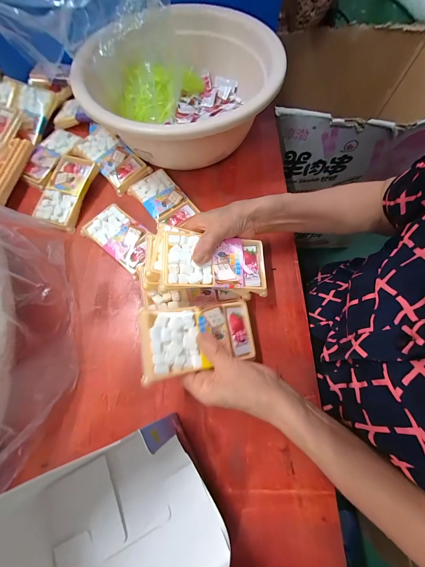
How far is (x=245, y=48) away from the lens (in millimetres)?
425

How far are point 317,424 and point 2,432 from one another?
0.325 m

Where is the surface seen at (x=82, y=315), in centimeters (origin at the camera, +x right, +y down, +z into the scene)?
(-18.9, 4.7, 33.0)

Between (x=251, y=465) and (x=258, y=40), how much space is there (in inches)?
26.35

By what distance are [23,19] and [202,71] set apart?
0.302 metres

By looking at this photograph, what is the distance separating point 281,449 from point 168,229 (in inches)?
11.70

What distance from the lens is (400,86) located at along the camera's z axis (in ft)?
2.408

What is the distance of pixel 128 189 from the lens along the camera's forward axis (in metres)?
0.406

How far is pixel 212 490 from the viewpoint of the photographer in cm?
25.4

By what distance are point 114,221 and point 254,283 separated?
25.7 centimetres

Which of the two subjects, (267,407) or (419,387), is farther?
(267,407)

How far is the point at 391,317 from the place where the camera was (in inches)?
7.88

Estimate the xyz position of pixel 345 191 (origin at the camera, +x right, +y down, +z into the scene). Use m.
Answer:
(0.184, -0.127, 0.313)

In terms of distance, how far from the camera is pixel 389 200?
0.283 m

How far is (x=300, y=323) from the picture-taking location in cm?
31.8

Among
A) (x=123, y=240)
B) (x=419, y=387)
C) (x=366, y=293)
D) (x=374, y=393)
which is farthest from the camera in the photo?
(x=123, y=240)

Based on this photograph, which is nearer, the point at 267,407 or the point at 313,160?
the point at 267,407

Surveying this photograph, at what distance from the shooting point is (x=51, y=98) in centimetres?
46.1

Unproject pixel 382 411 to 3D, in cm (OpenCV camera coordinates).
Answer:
(15.0, 11.3, 20.0)

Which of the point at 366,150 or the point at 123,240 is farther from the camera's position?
the point at 366,150

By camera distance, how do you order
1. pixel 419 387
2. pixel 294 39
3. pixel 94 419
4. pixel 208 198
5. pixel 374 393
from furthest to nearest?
pixel 294 39 → pixel 208 198 → pixel 94 419 → pixel 374 393 → pixel 419 387

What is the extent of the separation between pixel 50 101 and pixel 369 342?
0.687 metres

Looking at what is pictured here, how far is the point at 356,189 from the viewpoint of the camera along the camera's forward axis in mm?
315
